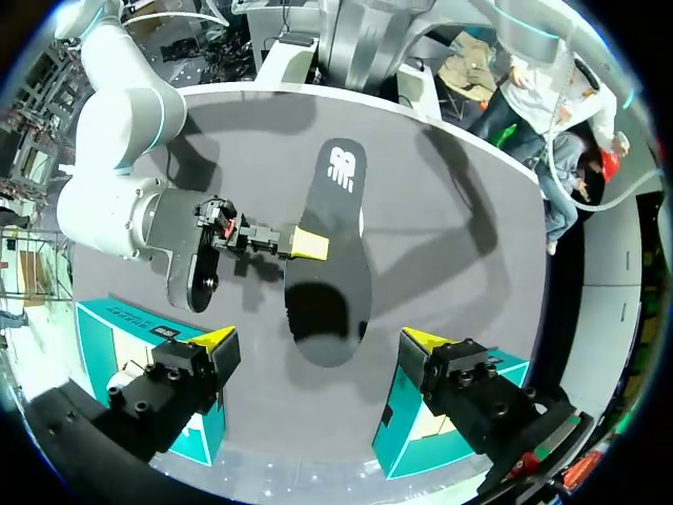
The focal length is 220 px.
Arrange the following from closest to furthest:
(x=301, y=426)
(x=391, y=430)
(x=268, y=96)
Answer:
(x=391, y=430) → (x=301, y=426) → (x=268, y=96)

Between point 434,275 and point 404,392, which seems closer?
point 404,392

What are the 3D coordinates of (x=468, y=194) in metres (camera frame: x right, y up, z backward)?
(0.381, 0.158, -0.509)

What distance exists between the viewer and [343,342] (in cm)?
20.9

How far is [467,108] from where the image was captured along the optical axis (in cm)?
146.5

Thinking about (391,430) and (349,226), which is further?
(391,430)

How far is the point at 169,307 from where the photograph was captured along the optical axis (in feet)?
1.309

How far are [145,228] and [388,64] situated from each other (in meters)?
0.902

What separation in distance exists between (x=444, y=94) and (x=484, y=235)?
64.64 inches

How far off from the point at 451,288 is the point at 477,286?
0.319ft

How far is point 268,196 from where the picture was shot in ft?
1.457

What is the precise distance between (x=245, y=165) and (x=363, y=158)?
306 mm

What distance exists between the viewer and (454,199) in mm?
500

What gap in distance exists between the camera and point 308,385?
1.398 feet

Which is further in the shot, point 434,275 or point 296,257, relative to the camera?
point 434,275

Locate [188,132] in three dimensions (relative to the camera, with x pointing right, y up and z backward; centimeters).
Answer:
(-36.2, 30.9, -42.9)

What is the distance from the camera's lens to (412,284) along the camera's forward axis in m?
0.469

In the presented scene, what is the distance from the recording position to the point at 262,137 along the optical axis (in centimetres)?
45.1

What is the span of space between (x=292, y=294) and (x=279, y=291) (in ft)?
0.778

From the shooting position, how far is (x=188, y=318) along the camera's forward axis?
0.404 metres

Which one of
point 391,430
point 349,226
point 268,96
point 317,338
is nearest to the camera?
point 317,338

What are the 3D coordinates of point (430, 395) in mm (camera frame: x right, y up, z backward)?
(38, -54, -65)

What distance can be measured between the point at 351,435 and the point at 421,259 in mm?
480
